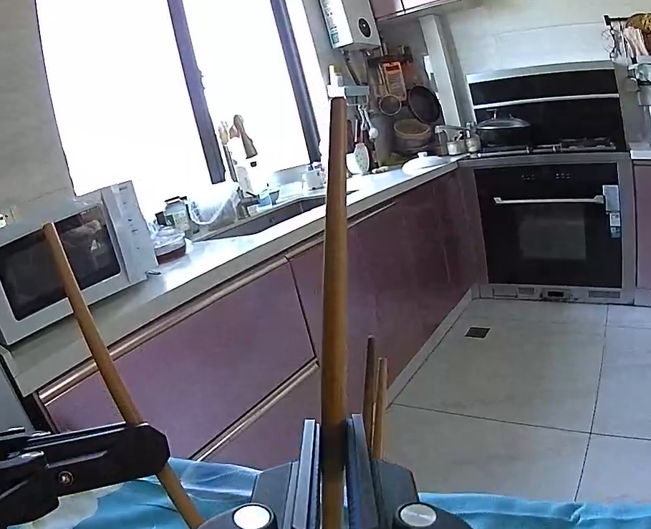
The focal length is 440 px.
<question>What's the camera's distance to the surface at (327, 463)? No need to be exact.</question>
<answer>0.1 m</answer>
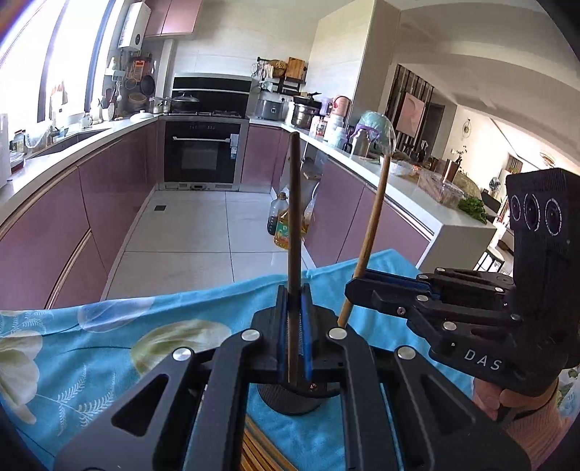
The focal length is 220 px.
<question>What's the camera's distance to the round black holder @ (290, 402)? No need to be exact.</question>
<answer>0.2 m</answer>
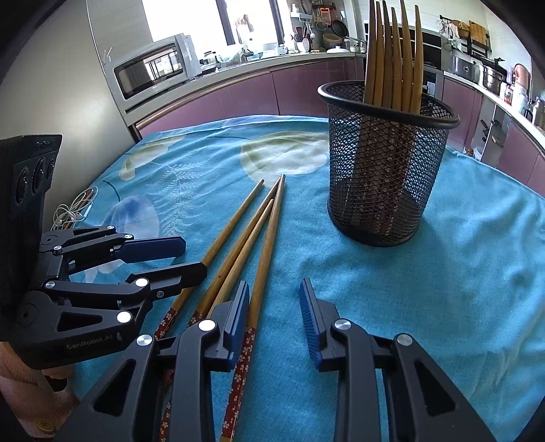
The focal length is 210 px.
<question>What's the camera's distance to the surface at (338, 67)? No need to be exact.</question>
<answer>1.3 m</answer>
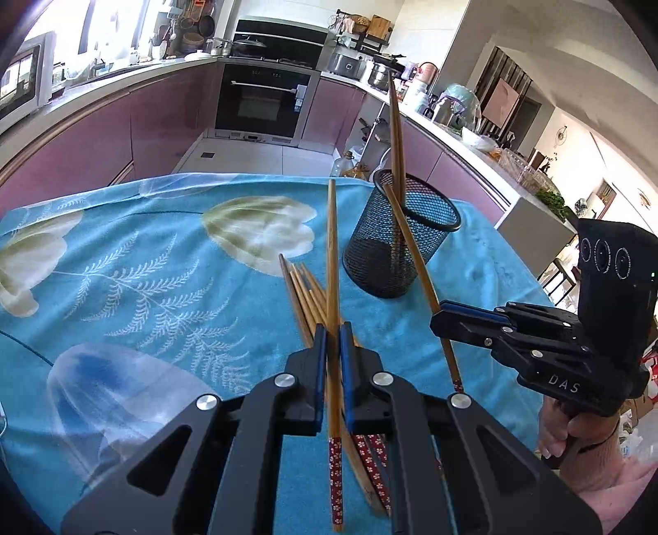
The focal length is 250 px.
<question>What's the camera's distance to the loose chopsticks @ (302, 296)? No need to be exact.</question>
<answer>0.2 m</answer>
